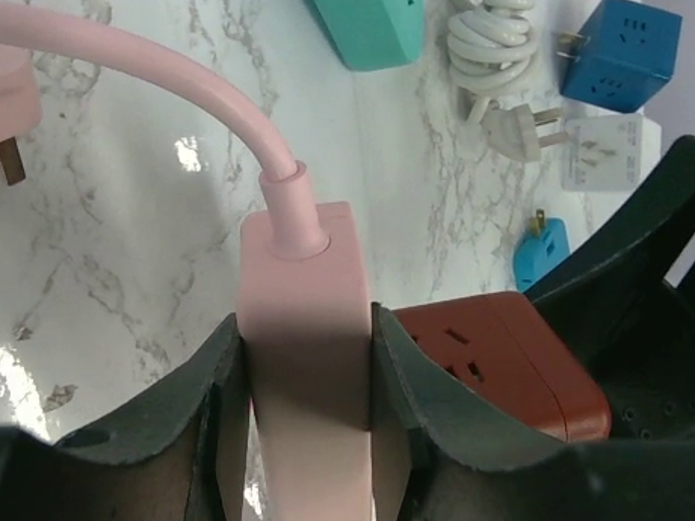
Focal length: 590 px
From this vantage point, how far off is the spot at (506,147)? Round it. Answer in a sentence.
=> Along the camera's viewing axis, the spot at (506,147) is 14 inches out.
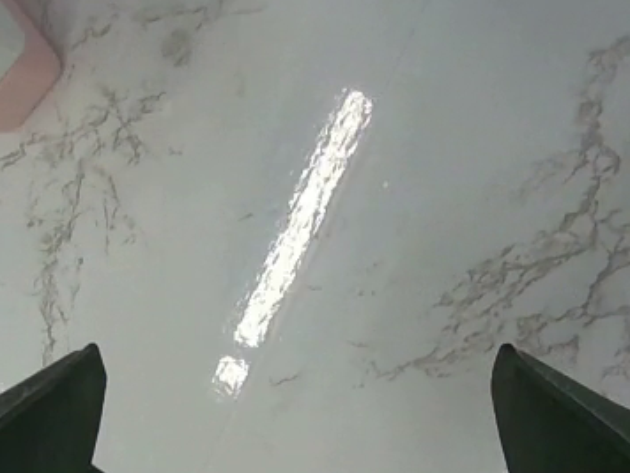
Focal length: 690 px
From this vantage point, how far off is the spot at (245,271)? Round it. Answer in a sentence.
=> Along the camera's viewing axis, the spot at (245,271) is 10 inches out.
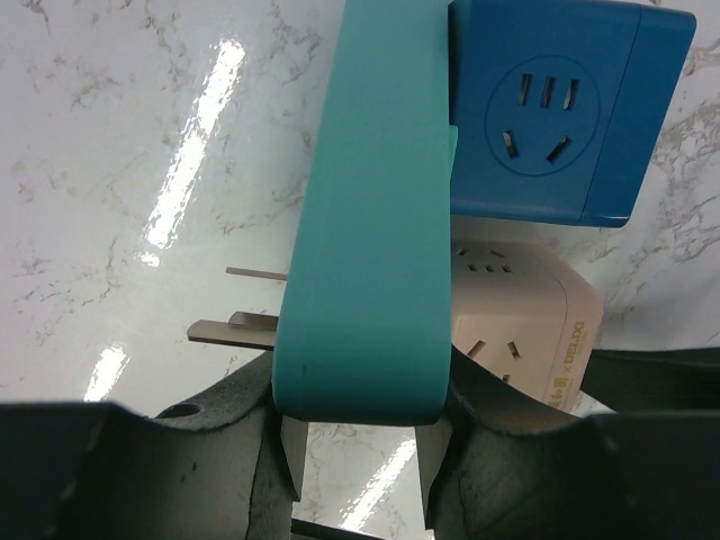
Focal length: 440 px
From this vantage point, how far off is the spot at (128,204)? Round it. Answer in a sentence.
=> Along the camera's viewing axis, the spot at (128,204) is 7 inches out.
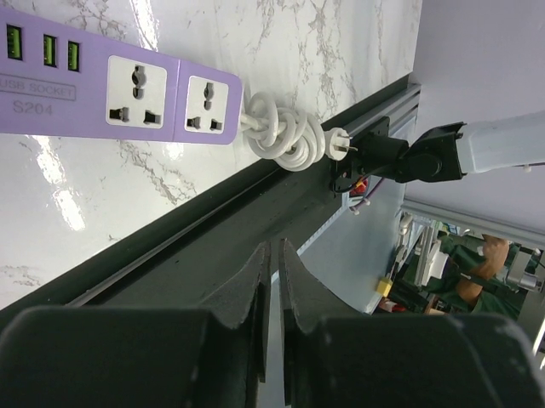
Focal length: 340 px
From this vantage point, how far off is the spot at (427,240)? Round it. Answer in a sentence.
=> Along the camera's viewing axis, the spot at (427,240) is 53 inches out.
